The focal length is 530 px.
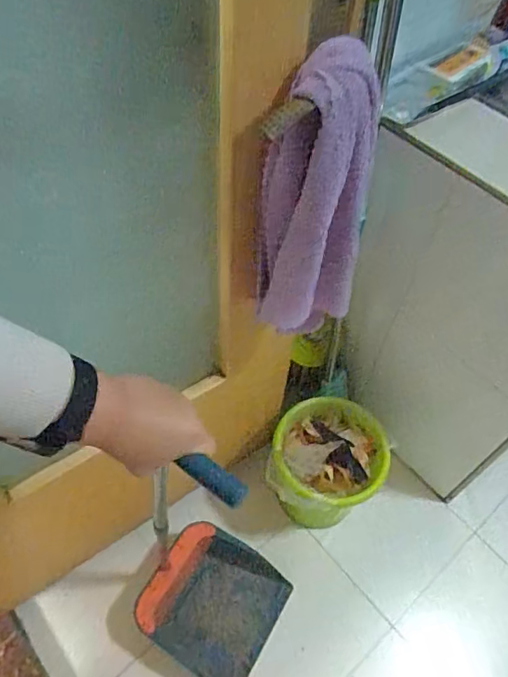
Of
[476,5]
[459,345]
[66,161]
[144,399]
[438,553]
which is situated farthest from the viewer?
[438,553]

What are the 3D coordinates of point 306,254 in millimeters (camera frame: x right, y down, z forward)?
(58, -93, 588)

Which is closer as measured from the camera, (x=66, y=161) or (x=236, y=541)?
(x=66, y=161)

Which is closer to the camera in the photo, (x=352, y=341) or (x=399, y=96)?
(x=399, y=96)

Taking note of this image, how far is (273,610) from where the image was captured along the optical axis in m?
1.117

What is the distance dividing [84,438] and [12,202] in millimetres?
303

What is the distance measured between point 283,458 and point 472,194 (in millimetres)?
579

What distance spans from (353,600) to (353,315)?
0.609 metres

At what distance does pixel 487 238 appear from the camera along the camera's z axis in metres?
0.868

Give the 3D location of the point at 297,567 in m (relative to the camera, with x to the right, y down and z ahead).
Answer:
(0.093, 0.497, 1.152)

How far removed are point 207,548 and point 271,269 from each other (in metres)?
0.746

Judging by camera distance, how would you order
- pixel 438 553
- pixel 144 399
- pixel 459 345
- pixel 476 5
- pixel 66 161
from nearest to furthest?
pixel 144 399 → pixel 66 161 → pixel 476 5 → pixel 459 345 → pixel 438 553

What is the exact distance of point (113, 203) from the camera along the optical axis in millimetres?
600

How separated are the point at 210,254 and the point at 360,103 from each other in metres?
0.312

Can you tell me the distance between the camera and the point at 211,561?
1128 mm

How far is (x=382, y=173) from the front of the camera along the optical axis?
79.2 centimetres

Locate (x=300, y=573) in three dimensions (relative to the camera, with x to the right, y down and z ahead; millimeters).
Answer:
(101, 508, 1148)

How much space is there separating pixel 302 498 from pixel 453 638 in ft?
1.577

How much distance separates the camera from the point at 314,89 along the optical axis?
429 millimetres

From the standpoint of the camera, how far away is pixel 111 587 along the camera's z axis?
1133mm

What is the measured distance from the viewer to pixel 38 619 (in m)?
1.082

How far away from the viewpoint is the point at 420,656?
3.569 feet

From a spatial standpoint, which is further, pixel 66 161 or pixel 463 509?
pixel 463 509
